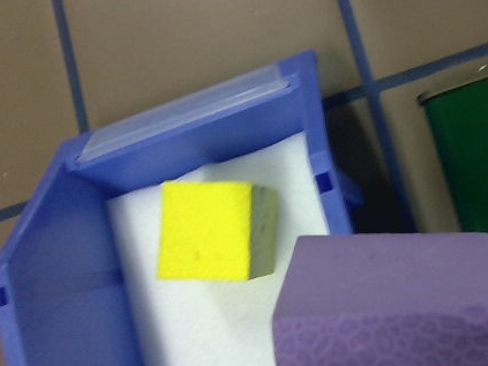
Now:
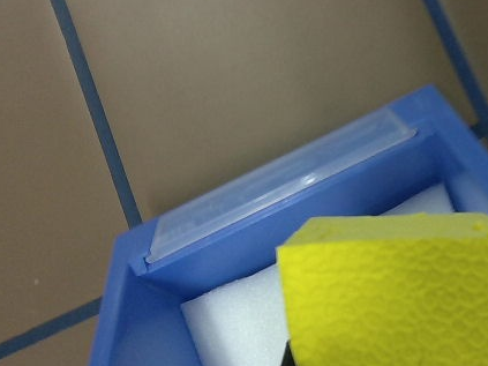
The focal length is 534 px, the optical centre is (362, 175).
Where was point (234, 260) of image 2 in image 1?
[148, 169]
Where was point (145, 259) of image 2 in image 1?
[76, 159]
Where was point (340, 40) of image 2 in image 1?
[263, 6]
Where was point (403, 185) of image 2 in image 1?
[282, 125]
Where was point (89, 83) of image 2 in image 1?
[62, 21]
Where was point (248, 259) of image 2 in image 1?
[159, 170]
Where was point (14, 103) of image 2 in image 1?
[3, 31]
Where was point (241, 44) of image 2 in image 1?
[184, 1]
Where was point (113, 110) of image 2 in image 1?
[79, 45]
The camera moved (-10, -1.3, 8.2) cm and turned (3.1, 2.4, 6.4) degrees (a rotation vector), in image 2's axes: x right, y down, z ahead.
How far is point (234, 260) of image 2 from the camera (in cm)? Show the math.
Match in image 1: (148, 169)
Lens distortion: small
Without the rotation = (148, 169) rotated by (-3.1, -2.4, -6.4) degrees = (123, 224)
Parallax in x = 123 - 234 = -111 px
Pixels from centre = 123 - 362 = -239 px
Depth = (focal length * move right - pixels from centre * move ahead) / parallax = (534 * (-10) - (-239) * 8.2) / (-111) = (-5340 - (-1959.8)) / (-111) = -3380.2 / (-111) = 30.5 cm
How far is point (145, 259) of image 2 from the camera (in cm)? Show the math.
Match in image 1: (76, 159)
Lens distortion: small
Without the rotation = (76, 159) rotated by (-3.1, -2.4, -6.4) degrees = (48, 222)
Parallax in x = 48 - 145 = -97 px
Pixels from centre = 48 - 362 = -314 px
Depth = (focal length * move right - pixels from centre * move ahead) / parallax = (534 * (-10) - (-314) * 8.2) / (-97) = (-5340 - (-2574.8)) / (-97) = -2765.2 / (-97) = 28.5 cm
